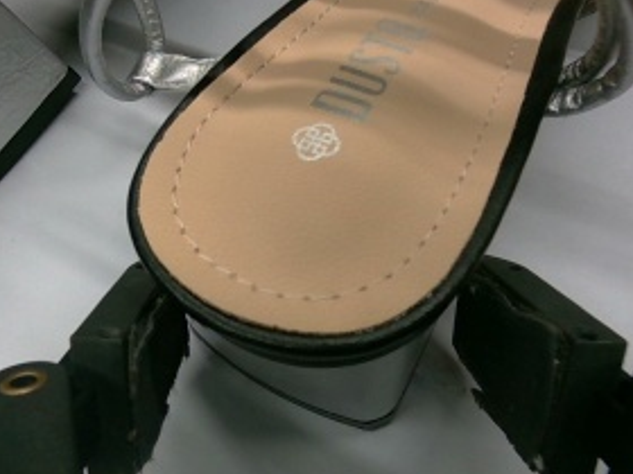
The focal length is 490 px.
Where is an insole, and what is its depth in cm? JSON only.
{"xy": [322, 170], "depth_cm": 7.4}
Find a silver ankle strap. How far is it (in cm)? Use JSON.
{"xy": [166, 71], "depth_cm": 12.0}
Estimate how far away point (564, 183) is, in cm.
12.9
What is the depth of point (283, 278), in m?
0.066
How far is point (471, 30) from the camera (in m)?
0.086
